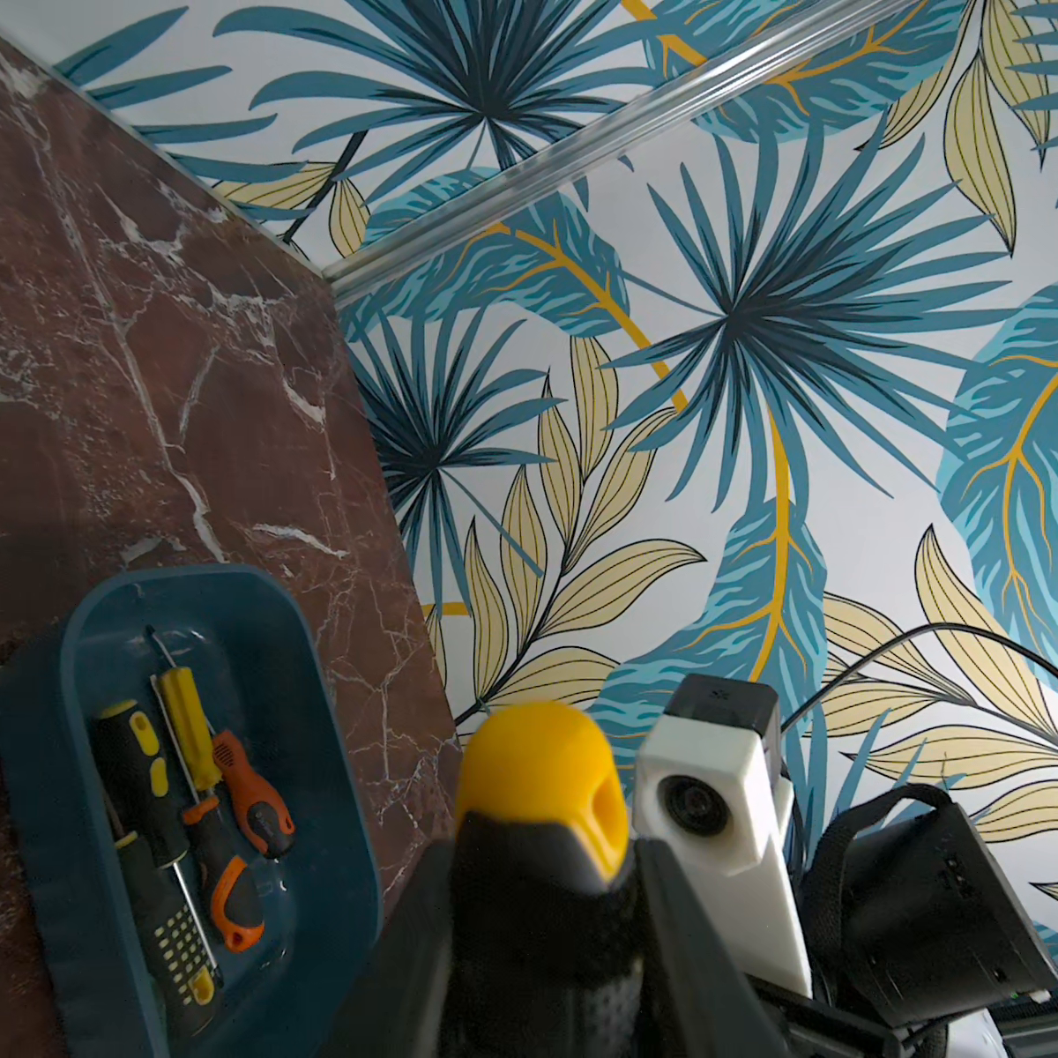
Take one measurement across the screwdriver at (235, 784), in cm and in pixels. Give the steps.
True size ≈ 12.9 cm
Opposite edges: (158, 677), (284, 852)
Size in the image = sqrt((284 - 158)^2 + (852 - 677)^2) = 216 px
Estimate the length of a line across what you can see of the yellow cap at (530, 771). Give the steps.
True size ≈ 2.2 cm
Opposite edges: (466, 748), (625, 807)
Size in the image = sqrt((625 - 466)^2 + (807 - 748)^2) = 170 px
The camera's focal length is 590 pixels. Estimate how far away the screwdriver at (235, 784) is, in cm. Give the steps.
Depth = focal length * true size / size in the image = 590 * 12.9 / 216 = 35.2 cm
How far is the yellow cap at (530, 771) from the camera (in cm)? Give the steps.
Depth = focal length * true size / size in the image = 590 * 2.2 / 170 = 7.6 cm
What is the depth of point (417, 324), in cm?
80.6
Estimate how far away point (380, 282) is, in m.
0.816
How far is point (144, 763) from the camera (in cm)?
30.4
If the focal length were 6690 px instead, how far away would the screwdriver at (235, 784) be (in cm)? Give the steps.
Depth = focal length * true size / size in the image = 6690 * 12.9 / 216 = 399.5 cm
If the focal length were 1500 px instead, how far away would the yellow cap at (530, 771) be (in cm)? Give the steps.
Depth = focal length * true size / size in the image = 1500 * 2.2 / 170 = 19.4 cm
